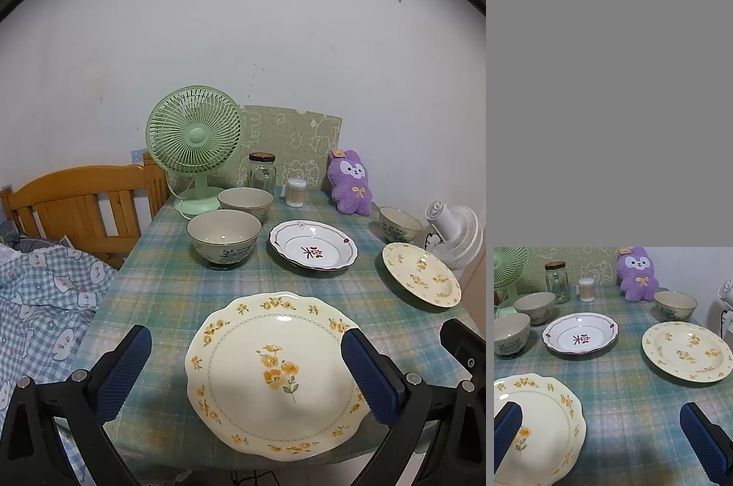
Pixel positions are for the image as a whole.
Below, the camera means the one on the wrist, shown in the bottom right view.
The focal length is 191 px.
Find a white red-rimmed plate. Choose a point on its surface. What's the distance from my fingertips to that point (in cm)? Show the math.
Where the fingertips would meet: pixel (602, 401), depth ≈ 12.9 cm
White red-rimmed plate: pixel (580, 332), depth ≈ 47.3 cm
Ahead = object depth - fingertip depth = 47.3 - 12.9 = 34.4 cm
Right of the fingertips ≈ -5.0 cm
Down from the fingertips ≈ -7.7 cm
Distance = √(ahead² + right² + down²) = √(34.4² + (-5.0)² + (-7.7)²) = 35.6 cm
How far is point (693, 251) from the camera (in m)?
0.653
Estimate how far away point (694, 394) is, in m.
0.307
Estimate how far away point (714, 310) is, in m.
0.824
